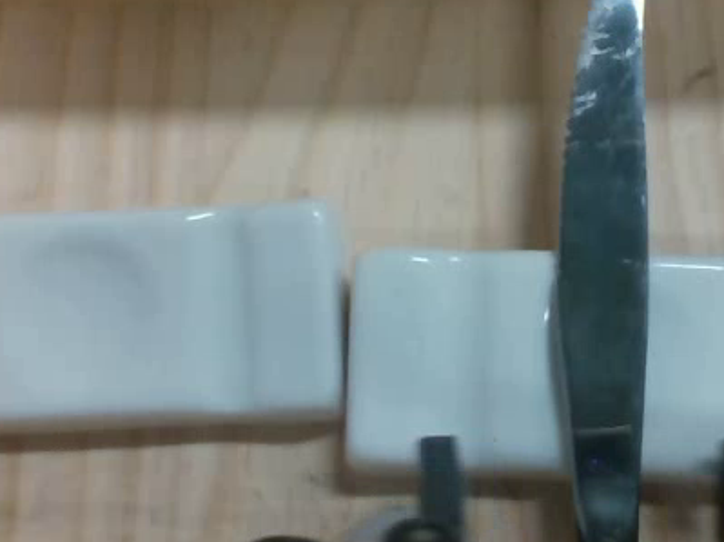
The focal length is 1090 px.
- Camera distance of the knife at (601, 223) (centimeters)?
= 21.8
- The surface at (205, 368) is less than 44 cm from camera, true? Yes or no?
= yes
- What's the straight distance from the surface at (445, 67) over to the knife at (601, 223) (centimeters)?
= 6.5
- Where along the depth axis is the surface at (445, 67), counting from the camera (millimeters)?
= 261
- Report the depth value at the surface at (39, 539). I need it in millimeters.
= 238
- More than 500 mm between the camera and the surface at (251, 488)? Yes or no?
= no
